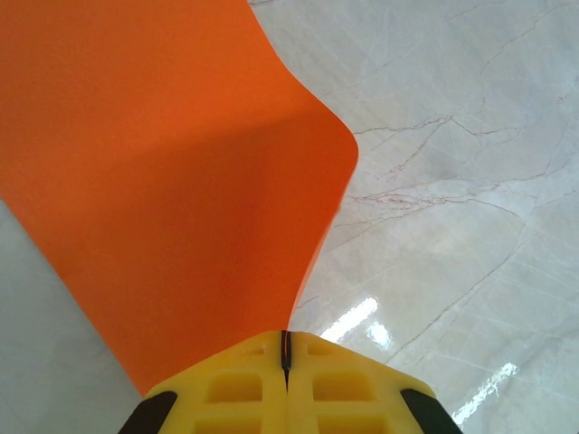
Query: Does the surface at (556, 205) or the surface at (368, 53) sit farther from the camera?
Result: Of the surface at (556, 205) and the surface at (368, 53), the more remote from the camera is the surface at (556, 205).
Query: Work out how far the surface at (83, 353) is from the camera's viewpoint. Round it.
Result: From where the picture was taken, the surface at (83, 353) is about 10 cm away.
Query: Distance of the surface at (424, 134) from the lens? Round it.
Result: The surface at (424, 134) has a depth from the camera of 15 cm.
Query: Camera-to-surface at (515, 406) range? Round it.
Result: From the look of it, the surface at (515, 406) is 16 cm from the camera.
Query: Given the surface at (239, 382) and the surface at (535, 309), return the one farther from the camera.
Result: As for the surface at (239, 382) and the surface at (535, 309), the farther away is the surface at (535, 309).
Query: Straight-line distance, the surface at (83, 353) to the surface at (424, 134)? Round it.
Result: The Euclidean distance from the surface at (83, 353) to the surface at (424, 134) measures 15 cm.
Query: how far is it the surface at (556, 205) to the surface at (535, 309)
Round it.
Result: The surface at (556, 205) and the surface at (535, 309) are 5 cm apart.
